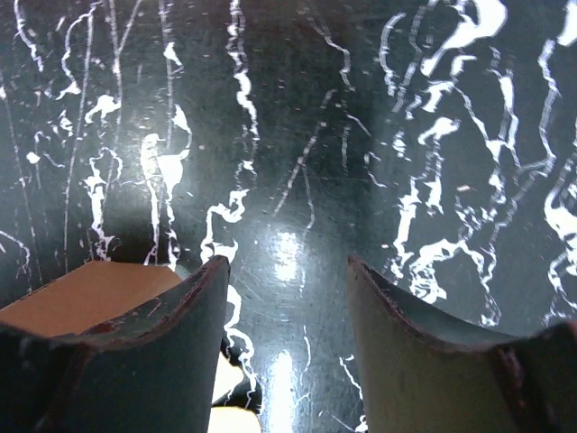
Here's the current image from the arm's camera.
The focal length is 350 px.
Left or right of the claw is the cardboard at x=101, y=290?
Hmm, left.

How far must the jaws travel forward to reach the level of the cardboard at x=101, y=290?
The cardboard at x=101, y=290: 1.1 centimetres.

